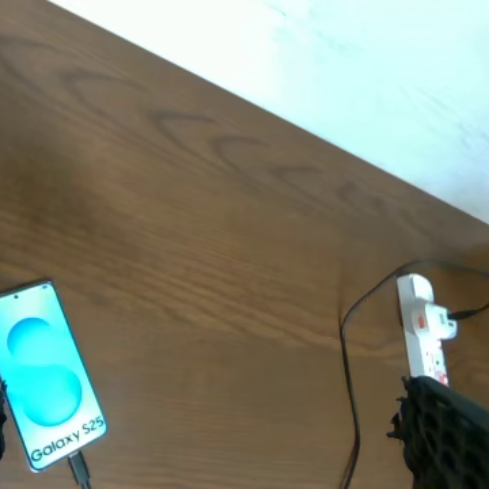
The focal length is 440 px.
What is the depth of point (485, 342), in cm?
79.3
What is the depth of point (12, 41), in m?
0.48
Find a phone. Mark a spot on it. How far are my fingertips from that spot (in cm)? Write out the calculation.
Where the fingertips would meet: at (196, 401), depth ≈ 9.5 cm
Phone: at (59, 420), depth ≈ 36.9 cm
Ahead = object depth − fingertip depth = 36.9 − 9.5 = 27.4 cm
Right of the fingertips ≈ -11.8 cm
Down from the fingertips ≈ 11.3 cm
Distance = √(ahead² + right² + down²) = √(27.4² + (-11.8)² + 11.3²) = 31.9 cm
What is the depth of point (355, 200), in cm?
72.3
